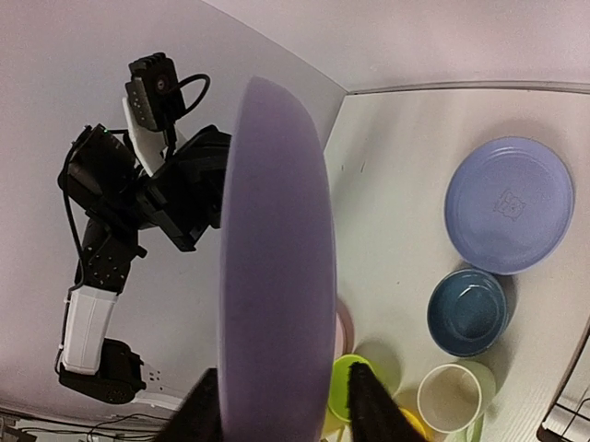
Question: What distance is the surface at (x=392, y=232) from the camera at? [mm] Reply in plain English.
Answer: Close to 545 mm.

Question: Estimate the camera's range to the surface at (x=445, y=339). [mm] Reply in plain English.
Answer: Around 383 mm.

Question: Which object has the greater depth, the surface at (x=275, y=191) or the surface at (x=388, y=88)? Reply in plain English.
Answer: It would be the surface at (x=388, y=88).

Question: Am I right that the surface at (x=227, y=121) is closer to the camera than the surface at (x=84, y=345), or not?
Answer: No

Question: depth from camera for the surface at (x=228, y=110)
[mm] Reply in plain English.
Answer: Roughly 651 mm.

